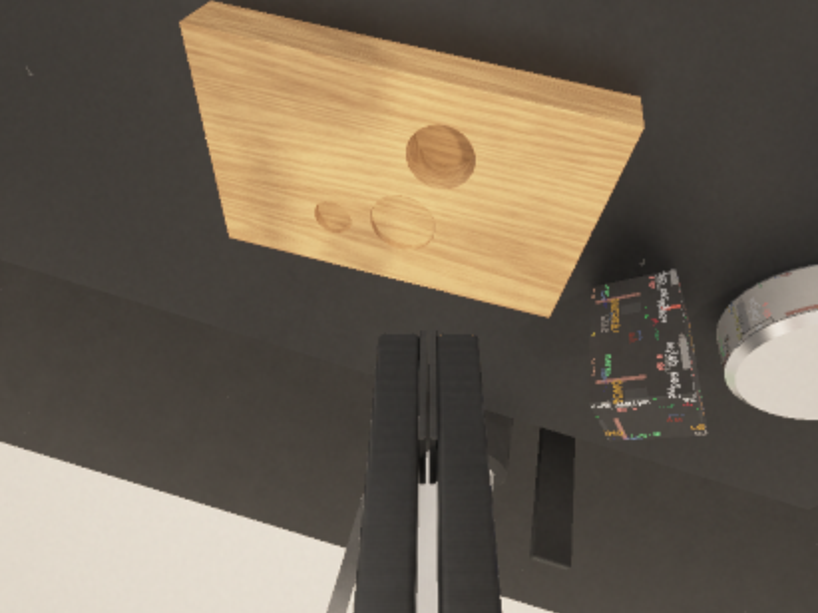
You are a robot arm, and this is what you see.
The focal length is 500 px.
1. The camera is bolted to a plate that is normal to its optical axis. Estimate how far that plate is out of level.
50 deg
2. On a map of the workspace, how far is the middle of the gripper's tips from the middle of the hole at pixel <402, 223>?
0.06 m
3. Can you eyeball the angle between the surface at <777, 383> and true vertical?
90 deg
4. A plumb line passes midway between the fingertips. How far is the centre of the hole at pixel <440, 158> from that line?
0.02 m
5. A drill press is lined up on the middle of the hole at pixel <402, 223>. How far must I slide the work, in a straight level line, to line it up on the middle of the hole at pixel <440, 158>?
0.04 m
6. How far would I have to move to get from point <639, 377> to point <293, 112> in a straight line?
0.19 m
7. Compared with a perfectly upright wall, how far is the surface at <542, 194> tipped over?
90 deg
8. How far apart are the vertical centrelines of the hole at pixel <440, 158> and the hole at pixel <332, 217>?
0.07 m
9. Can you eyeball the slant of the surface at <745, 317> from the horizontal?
90 deg
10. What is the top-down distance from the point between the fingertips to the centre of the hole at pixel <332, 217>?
0.09 m
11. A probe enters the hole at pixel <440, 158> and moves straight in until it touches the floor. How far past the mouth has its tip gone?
0.02 m
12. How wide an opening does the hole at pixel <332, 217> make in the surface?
0.02 m
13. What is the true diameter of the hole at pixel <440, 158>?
0.03 m
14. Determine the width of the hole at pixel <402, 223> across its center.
0.03 m
